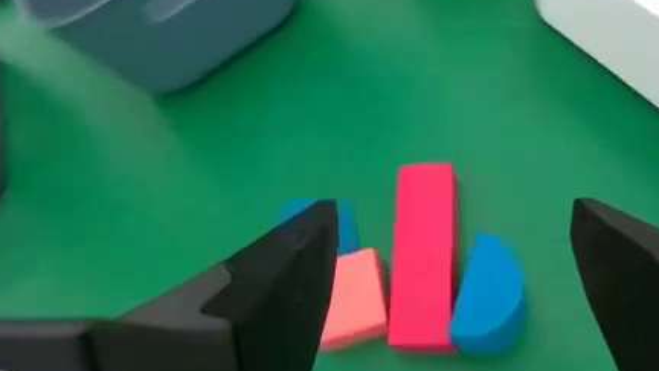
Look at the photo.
Hand cam up/down from the gripper axis for the red block at (x=424, y=237): down
required lateral move for the half-round blue block at (x=488, y=312): right
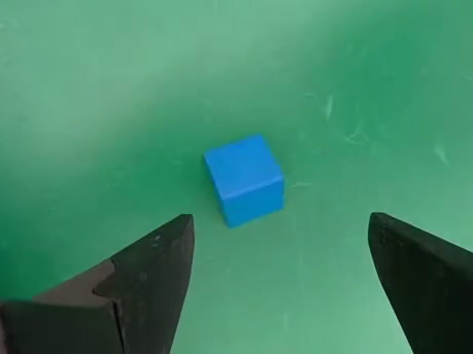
required lateral move for the blue block at (x=244, y=170): left
